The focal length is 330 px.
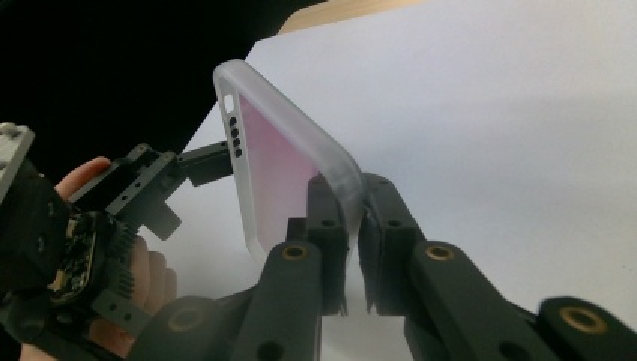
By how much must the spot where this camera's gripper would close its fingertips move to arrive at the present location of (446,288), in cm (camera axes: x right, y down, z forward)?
(1.5, 1.3, -5.3)

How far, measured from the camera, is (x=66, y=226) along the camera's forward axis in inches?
6.71

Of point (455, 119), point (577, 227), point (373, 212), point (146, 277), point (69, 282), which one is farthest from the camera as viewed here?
point (455, 119)

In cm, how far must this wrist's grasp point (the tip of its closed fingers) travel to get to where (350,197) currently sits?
1.8

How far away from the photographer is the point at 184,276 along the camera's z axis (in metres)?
0.350

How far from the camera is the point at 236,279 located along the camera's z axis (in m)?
0.302

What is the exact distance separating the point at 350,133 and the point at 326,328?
17.4cm

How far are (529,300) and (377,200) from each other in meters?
0.135

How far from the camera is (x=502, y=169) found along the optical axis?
0.695 feet

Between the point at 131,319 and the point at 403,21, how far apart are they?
0.363 metres

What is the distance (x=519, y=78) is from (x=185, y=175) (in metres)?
0.245

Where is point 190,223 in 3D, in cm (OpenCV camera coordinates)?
(-15.6, 5.3, 39.7)

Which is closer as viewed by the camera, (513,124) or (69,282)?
(69,282)

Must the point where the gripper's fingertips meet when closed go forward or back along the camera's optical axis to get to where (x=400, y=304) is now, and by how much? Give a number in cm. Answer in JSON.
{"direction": "back", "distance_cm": 3.3}

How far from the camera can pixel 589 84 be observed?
0.207 m

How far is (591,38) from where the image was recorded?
0.732ft

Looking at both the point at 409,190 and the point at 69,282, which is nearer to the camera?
the point at 69,282

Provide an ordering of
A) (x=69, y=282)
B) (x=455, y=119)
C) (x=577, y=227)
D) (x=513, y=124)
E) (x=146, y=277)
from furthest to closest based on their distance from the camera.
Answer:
1. (x=455, y=119)
2. (x=513, y=124)
3. (x=146, y=277)
4. (x=577, y=227)
5. (x=69, y=282)

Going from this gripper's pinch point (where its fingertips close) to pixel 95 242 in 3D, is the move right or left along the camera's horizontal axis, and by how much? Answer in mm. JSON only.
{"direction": "left", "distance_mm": 121}

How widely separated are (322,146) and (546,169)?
0.560 feet

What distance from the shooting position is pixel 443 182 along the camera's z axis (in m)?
0.231

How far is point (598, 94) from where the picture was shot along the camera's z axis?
201 millimetres

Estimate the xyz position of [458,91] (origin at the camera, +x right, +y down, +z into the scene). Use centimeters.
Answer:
(11.5, -7.3, 26.6)

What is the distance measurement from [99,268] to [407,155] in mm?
216

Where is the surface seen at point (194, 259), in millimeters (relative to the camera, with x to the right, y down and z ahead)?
(-134, 87, 355)

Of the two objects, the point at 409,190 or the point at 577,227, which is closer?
the point at 577,227

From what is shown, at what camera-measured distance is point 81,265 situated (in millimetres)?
156
